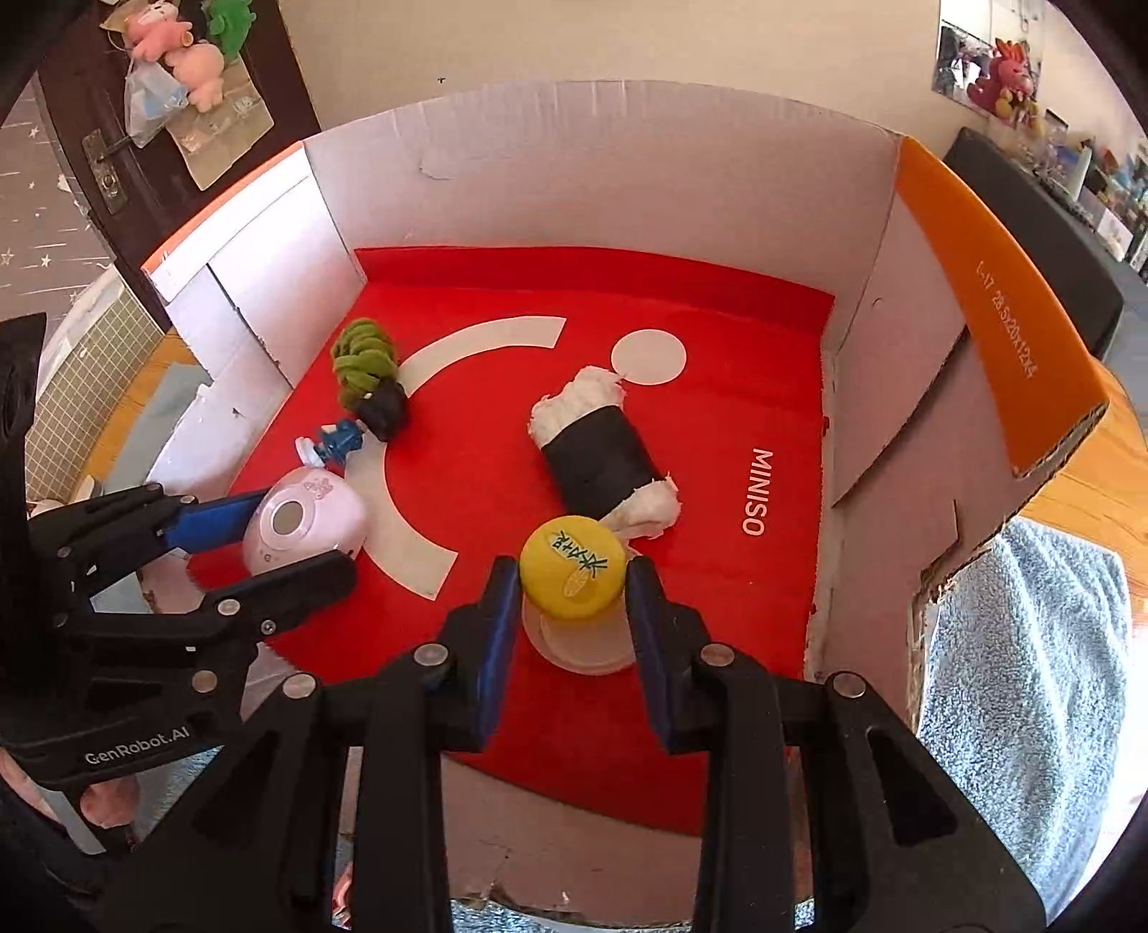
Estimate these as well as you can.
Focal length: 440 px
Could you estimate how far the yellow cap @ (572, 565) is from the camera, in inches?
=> It's 4.6 in away.
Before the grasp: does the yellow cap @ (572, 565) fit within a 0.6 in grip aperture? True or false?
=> False
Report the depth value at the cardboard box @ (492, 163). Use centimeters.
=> I'd say 16.0 cm.
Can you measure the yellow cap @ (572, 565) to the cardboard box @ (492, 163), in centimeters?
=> Best guess: 16.7 cm.
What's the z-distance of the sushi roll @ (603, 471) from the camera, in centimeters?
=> 13.9 cm from the camera.
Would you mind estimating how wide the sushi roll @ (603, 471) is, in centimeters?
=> My estimate is 3.2 cm.
